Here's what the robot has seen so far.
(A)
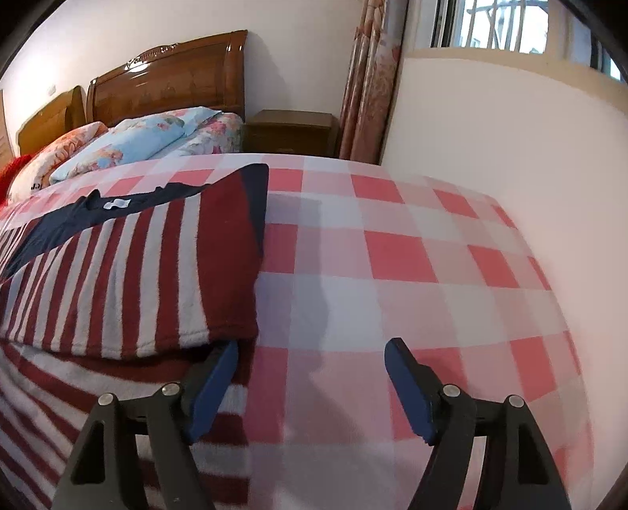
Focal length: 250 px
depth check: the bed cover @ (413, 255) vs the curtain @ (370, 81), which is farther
the curtain
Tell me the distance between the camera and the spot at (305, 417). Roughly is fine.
11 centimetres
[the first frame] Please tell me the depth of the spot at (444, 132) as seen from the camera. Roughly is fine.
49 centimetres
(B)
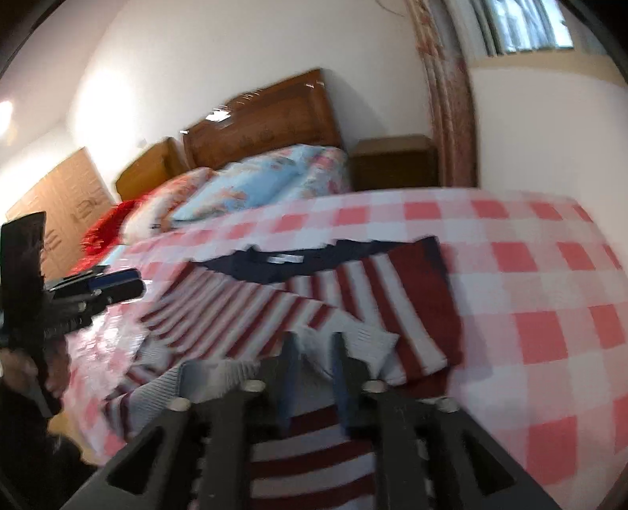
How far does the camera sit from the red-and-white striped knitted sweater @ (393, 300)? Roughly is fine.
22 centimetres
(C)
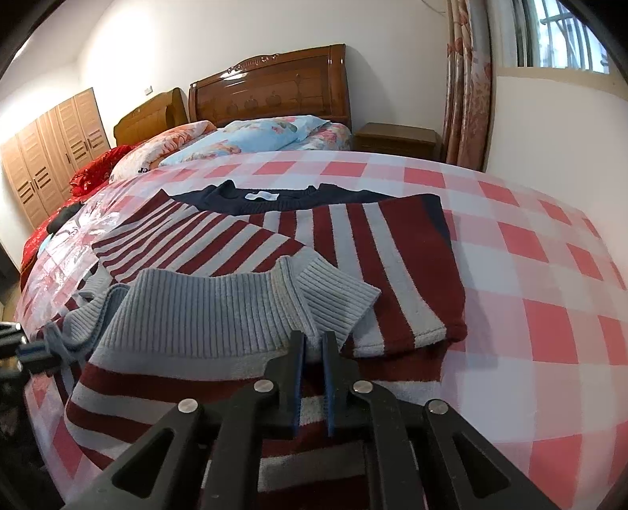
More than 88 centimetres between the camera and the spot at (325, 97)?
yes
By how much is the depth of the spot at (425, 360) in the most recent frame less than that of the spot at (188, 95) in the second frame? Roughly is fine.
151 centimetres
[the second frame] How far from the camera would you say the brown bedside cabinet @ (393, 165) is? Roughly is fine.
129 centimetres
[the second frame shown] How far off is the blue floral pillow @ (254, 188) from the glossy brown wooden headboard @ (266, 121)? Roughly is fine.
88 centimetres
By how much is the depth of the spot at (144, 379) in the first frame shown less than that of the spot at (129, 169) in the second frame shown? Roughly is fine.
220 centimetres
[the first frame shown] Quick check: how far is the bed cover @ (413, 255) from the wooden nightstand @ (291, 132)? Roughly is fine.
121 centimetres
